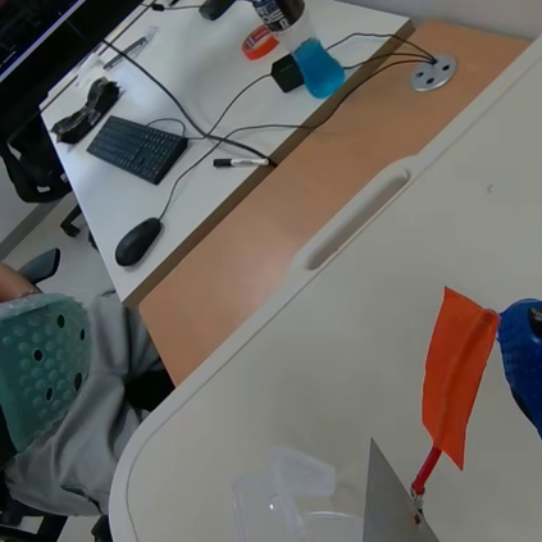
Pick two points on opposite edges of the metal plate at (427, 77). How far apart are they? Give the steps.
Real size ≈ 7.3 cm
Opposite edges: (412, 84), (456, 61)
Size in pixels = √((456 - 412)² + (84 - 61)²) = 50 px
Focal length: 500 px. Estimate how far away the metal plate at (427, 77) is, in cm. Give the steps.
Distance = focal length × real size / size in pixels = 500 × 7.3 / 50 = 73.0 cm
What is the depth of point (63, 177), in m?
2.244
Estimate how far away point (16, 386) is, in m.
0.088
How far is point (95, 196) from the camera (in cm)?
111.3
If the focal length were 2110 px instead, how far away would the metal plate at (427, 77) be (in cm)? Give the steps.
Distance = focal length × real size / size in pixels = 2110 × 7.3 / 50 = 308.1 cm
